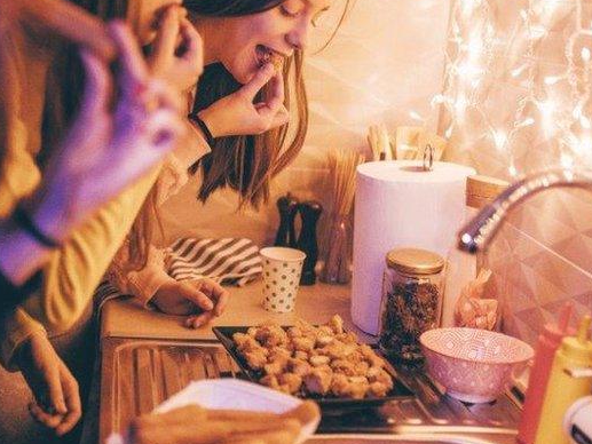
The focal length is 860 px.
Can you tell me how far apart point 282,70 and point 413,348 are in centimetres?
69

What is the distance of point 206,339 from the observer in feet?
5.22

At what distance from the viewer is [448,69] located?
1983mm

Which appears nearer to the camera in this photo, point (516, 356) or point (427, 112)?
point (516, 356)

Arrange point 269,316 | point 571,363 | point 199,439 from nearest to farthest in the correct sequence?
point 199,439 < point 571,363 < point 269,316

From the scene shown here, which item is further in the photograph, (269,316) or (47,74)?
(269,316)

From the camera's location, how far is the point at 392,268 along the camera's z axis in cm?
152

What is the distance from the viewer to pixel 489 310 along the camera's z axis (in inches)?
61.8

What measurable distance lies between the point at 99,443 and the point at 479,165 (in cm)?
98

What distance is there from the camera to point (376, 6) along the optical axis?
1952 mm

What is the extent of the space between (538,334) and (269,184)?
0.73 metres

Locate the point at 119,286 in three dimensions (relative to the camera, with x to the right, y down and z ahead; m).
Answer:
(-0.36, 0.13, 1.74)

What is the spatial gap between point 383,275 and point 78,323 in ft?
2.16

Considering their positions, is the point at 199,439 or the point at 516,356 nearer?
the point at 199,439

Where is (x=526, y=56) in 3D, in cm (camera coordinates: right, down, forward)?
(41, -30, 159)

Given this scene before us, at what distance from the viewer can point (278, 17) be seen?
66.4 inches

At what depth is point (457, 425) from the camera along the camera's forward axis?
134 cm

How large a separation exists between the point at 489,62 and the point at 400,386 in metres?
0.72

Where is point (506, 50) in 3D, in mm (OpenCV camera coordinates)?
(400, -327, 1672)

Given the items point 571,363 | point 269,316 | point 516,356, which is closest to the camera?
point 571,363

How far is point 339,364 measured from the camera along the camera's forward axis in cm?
139

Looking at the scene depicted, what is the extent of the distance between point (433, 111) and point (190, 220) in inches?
24.6

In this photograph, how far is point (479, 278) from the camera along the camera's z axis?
1622 millimetres
